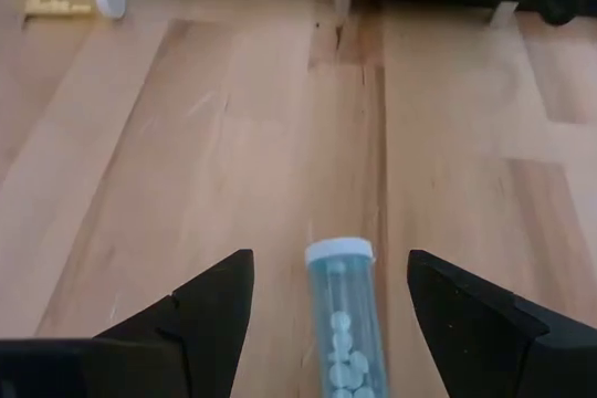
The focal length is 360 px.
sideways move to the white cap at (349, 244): 0.7cm to the right.
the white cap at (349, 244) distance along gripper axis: 2.4cm.
